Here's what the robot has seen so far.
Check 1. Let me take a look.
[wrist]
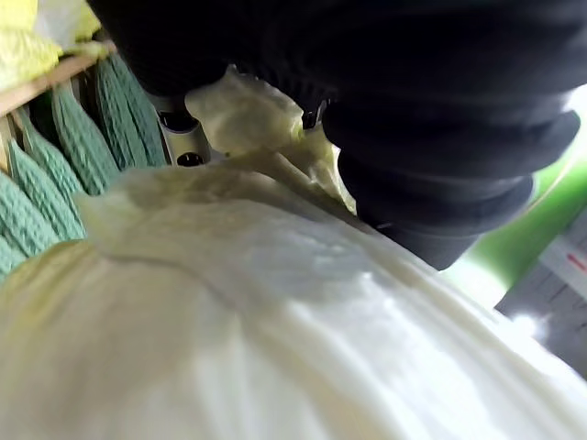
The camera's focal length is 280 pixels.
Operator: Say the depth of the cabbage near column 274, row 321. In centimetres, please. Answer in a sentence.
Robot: The cabbage near column 274, row 321 appears at a camera distance of 6.9 centimetres.
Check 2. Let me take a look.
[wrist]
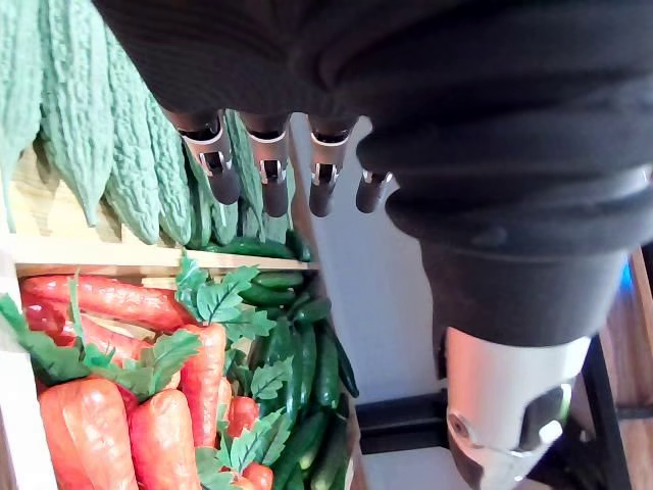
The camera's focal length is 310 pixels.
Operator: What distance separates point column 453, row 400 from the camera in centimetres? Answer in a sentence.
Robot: Looking through the camera, point column 453, row 400 is about 8.5 centimetres away.
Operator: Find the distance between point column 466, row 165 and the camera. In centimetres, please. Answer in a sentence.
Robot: In camera coordinates, point column 466, row 165 has a depth of 5.2 centimetres.
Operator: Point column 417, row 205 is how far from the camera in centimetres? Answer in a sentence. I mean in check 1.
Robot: The distance from the camera to point column 417, row 205 is 6.5 centimetres.
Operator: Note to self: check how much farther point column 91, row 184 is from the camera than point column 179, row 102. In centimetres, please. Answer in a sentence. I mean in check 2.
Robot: The additional distance from the camera to point column 91, row 184, beyond point column 179, row 102, is 10.7 centimetres.
